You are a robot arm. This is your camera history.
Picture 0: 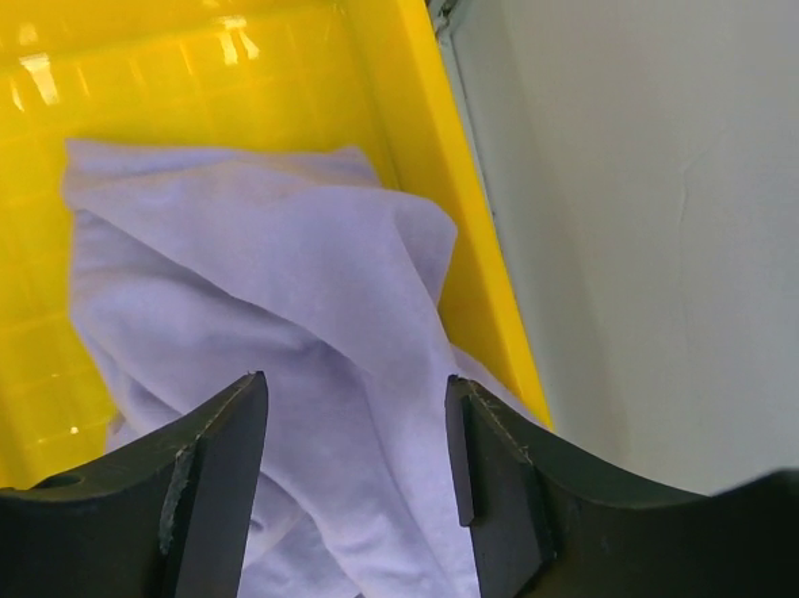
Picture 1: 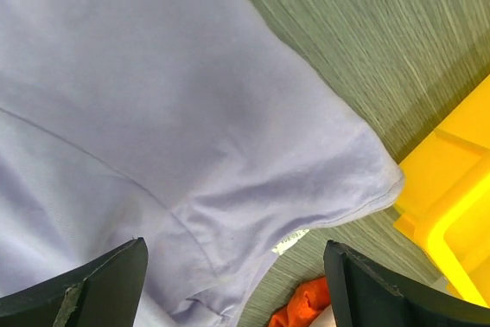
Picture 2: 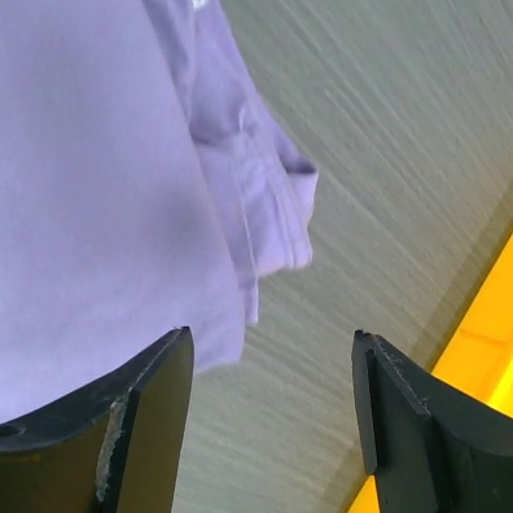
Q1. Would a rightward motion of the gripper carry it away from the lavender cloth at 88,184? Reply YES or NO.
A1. YES.

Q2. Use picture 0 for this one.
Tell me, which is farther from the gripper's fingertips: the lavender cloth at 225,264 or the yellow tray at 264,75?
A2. The yellow tray.

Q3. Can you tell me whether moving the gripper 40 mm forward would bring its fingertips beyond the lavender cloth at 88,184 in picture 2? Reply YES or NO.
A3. NO.

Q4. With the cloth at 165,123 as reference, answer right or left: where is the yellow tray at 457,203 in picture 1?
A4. Right.

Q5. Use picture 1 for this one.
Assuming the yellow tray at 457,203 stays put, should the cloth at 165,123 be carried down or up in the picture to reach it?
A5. Down.

